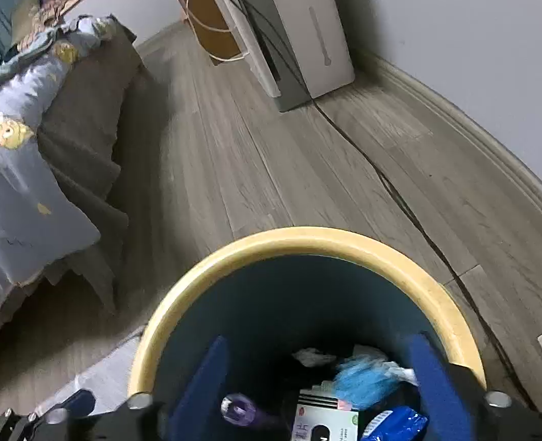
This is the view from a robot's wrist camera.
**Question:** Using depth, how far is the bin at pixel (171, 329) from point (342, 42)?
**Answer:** 77.0 cm

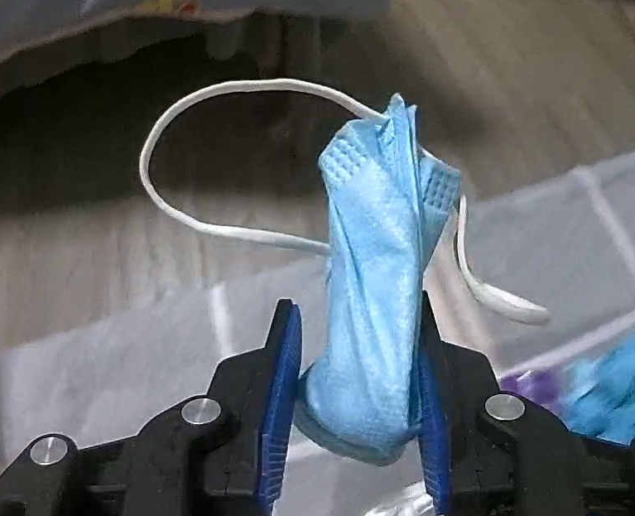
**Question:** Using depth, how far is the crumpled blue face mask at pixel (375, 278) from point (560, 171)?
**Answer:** 59.2 cm

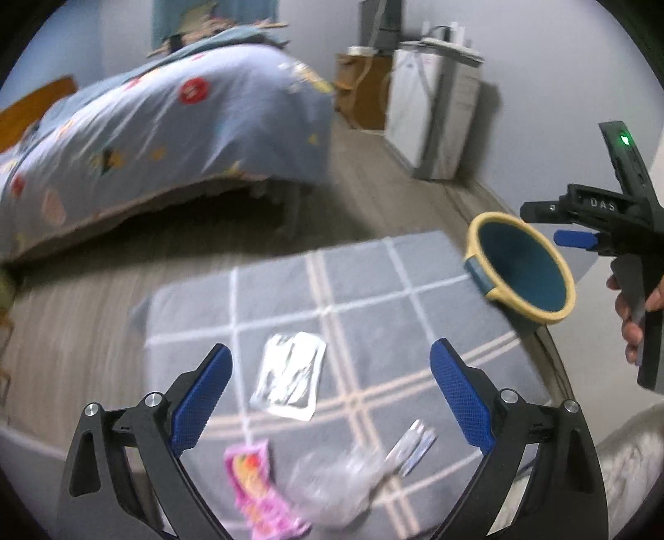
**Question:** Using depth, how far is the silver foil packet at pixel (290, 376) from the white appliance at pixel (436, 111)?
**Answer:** 101.6 cm

